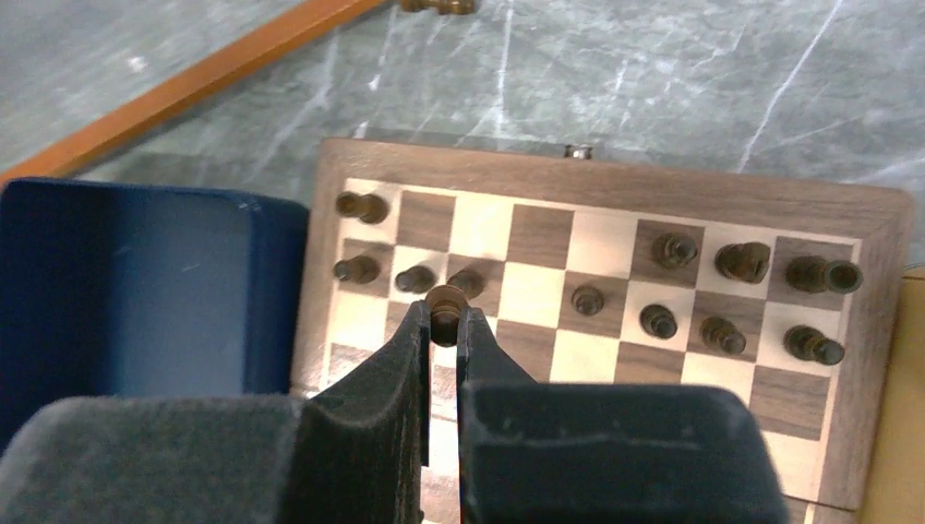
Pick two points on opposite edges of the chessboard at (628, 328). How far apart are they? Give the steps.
Actual span ≈ 28.8 cm
Edge pixels: (303, 288), (885, 361)
Apparent span = sqrt((885 - 303)^2 + (361 - 288)^2) = 587 px
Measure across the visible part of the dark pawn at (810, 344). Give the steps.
Actual span ≈ 2.4 cm
Edge pixels: (786, 335), (842, 357)
Apparent span = sqrt((842 - 786)^2 + (357 - 335)^2) = 60 px
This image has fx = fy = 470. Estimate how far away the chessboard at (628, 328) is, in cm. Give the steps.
Distance from the camera = focal length * actual span / apparent span = 470 * 28.8 / 587 = 23.1 cm
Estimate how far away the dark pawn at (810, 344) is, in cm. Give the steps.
Distance from the camera = focal length * actual span / apparent span = 470 * 2.4 / 60 = 18.8 cm
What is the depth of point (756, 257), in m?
0.18
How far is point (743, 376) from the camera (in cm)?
21.9
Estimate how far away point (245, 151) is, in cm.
30.9
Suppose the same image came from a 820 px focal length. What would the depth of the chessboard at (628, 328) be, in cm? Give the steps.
Distance from the camera = focal length * actual span / apparent span = 820 * 28.8 / 587 = 40.2 cm
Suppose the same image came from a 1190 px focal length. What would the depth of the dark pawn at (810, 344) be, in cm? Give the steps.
Distance from the camera = focal length * actual span / apparent span = 1190 * 2.4 / 60 = 47.6 cm
